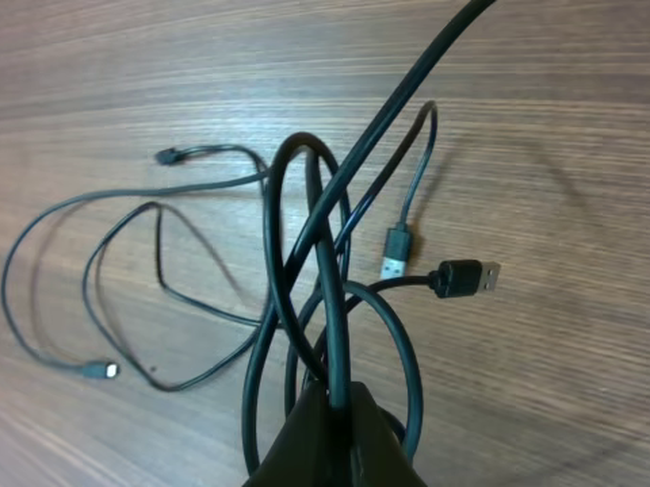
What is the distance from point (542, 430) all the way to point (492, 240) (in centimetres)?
9.4

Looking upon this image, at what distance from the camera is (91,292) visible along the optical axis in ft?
1.185

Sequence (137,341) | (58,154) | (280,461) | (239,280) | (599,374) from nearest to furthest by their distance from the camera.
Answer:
1. (280,461)
2. (599,374)
3. (239,280)
4. (137,341)
5. (58,154)

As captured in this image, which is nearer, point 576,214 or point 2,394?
point 576,214

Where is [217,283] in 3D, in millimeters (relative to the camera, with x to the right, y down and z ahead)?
(-73, 27, 301)

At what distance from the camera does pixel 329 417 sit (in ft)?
0.260

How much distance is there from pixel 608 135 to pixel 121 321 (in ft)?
1.120

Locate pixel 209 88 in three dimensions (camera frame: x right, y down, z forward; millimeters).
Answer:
(-83, -112, 318)

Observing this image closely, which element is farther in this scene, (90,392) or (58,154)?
(58,154)

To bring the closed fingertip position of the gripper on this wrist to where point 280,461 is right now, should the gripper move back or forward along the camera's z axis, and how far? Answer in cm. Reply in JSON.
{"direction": "back", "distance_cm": 3.4}

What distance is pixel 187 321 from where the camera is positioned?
0.312m

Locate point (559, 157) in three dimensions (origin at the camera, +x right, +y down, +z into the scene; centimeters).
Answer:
(11.4, -4.2, 20.9)

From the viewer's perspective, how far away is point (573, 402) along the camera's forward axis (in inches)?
7.84

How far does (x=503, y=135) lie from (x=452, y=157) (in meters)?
0.027

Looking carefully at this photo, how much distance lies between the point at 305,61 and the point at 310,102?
0.091ft

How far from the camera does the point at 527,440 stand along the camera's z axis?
20.7 centimetres

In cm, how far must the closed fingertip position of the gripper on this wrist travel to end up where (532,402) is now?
15.4

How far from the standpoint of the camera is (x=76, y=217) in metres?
0.377

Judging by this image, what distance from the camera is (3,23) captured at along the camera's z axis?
45.6 centimetres

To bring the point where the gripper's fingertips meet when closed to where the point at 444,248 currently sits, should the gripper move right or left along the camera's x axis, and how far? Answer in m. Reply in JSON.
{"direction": "right", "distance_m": 0.061}

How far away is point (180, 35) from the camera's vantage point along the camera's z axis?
13.17 inches

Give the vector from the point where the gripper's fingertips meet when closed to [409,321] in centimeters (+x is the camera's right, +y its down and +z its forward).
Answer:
(4.3, 0.8, 14.3)

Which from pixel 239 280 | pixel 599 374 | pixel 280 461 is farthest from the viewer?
pixel 239 280

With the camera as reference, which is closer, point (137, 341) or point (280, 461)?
point (280, 461)

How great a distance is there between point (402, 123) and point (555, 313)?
0.128m

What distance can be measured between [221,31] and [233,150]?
9.0 centimetres

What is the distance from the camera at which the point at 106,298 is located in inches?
13.89
